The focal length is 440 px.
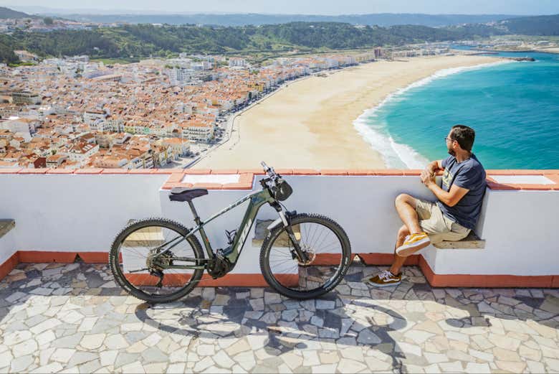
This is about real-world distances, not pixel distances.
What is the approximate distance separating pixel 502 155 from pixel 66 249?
31.4 meters

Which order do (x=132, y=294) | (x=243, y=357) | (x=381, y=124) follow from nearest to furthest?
(x=243, y=357)
(x=132, y=294)
(x=381, y=124)

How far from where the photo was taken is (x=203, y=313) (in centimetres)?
345

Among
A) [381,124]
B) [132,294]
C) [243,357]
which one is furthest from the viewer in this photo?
[381,124]

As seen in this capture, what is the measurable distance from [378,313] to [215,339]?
1284 mm

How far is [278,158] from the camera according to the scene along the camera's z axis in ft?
102

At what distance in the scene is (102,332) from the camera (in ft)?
10.4

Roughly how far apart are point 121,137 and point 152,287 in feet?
138

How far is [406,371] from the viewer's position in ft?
9.26

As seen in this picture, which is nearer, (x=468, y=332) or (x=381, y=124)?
(x=468, y=332)

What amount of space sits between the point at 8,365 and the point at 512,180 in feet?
13.6

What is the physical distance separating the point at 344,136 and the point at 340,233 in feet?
107

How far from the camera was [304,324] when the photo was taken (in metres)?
3.29

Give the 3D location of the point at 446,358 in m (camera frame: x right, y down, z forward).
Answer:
(1.12, 1.15, 2.93)

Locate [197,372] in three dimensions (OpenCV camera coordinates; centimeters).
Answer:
(-53, 119, 280)

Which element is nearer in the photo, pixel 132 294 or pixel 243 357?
pixel 243 357

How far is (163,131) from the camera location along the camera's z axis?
4631cm

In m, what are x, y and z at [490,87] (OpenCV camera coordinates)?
(28.69, -13.44, 59.28)

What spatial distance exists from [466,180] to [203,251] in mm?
2177

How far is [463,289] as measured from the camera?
3.81 meters

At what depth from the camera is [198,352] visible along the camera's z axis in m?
2.98

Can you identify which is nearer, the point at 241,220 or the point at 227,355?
the point at 227,355

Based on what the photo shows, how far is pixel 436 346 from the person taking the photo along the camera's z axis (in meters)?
3.05
